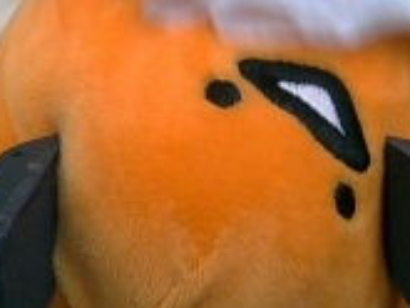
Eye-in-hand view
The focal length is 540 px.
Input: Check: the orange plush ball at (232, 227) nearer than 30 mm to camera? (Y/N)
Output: N
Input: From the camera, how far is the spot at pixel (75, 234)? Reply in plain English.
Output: Somewhere near 80 mm.
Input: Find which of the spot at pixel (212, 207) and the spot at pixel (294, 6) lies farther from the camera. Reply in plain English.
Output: the spot at pixel (294, 6)
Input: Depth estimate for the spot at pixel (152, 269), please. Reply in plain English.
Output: About 75 mm from the camera.
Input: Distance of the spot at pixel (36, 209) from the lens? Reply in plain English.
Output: Looks like 74 mm.
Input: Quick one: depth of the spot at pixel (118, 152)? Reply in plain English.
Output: Approximately 77 mm.
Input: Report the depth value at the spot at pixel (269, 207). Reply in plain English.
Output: Roughly 89 mm.
